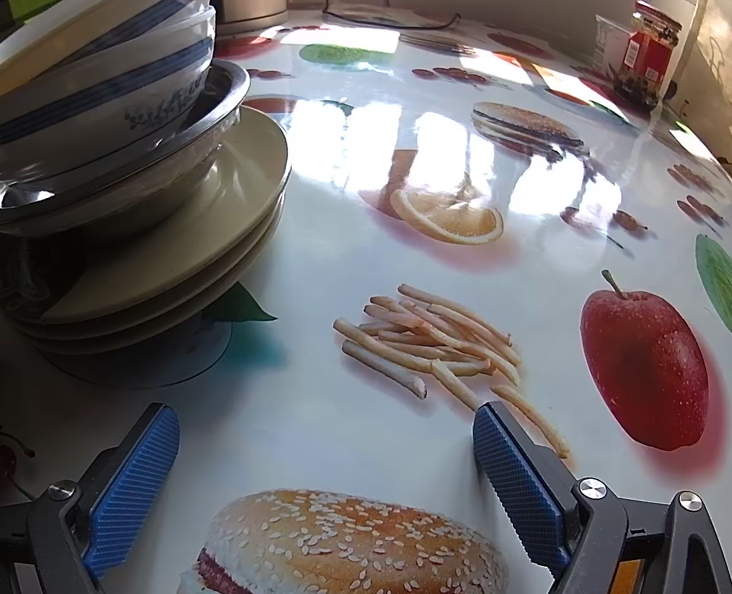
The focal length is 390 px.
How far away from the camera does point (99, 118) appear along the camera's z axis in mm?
80

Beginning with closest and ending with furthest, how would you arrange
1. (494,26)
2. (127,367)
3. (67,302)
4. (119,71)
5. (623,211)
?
(119,71) → (67,302) → (127,367) → (623,211) → (494,26)

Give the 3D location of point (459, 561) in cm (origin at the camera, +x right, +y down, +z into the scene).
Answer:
(2.9, 7.5, 9.2)

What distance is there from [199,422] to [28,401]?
76 millimetres

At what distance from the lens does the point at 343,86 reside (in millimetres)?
265

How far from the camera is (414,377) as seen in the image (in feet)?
0.421

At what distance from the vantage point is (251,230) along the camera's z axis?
12.4 centimetres

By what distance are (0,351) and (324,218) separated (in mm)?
162

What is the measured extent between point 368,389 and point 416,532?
1.91 inches

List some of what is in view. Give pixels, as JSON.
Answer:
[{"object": "steel bowl", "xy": [198, 121]}, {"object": "red jar", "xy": [650, 51]}]

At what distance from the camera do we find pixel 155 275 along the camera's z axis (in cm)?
10.2

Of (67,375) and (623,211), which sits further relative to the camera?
(623,211)

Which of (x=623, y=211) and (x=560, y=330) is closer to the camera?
(x=560, y=330)

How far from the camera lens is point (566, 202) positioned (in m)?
0.198

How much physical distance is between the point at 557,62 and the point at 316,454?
1.772 ft

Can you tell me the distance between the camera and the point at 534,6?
0.478 meters

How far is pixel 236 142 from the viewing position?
159 millimetres

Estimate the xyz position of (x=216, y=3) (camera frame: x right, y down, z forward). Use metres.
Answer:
(-0.162, -0.342, 0.335)
